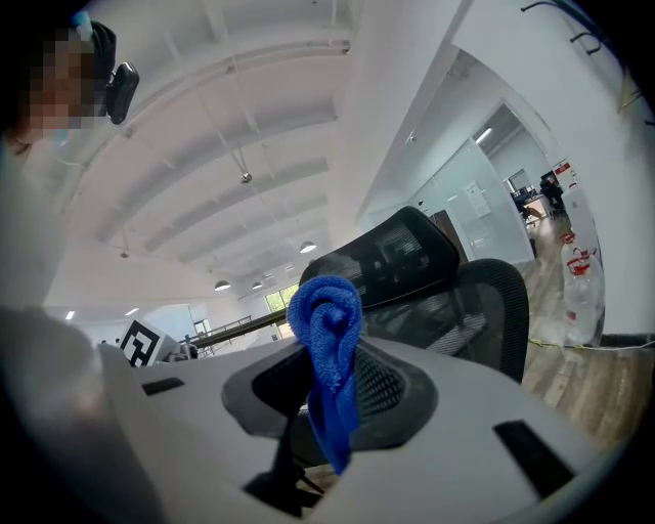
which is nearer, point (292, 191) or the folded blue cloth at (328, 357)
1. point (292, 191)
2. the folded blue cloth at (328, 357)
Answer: 2
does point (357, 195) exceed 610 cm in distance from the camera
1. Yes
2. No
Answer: 2
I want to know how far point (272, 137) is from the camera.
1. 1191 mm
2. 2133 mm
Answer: 2
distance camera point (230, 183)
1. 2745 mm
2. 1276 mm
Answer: 1
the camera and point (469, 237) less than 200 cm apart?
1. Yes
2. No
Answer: 2
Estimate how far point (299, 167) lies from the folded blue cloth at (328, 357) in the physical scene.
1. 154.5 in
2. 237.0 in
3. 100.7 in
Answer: 1
